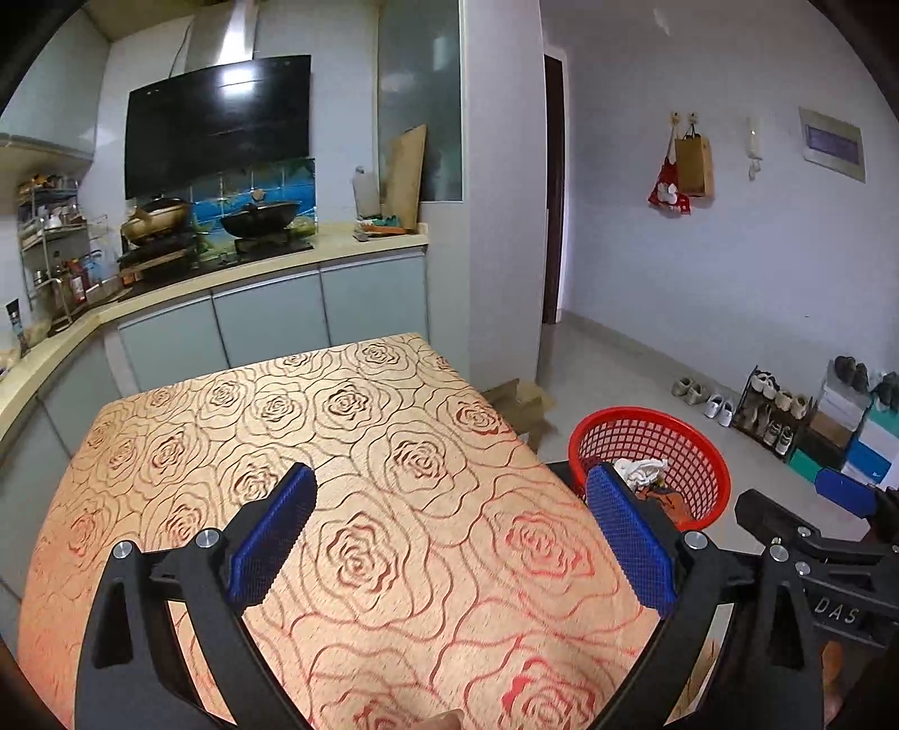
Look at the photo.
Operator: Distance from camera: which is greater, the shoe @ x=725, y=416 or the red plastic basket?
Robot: the shoe
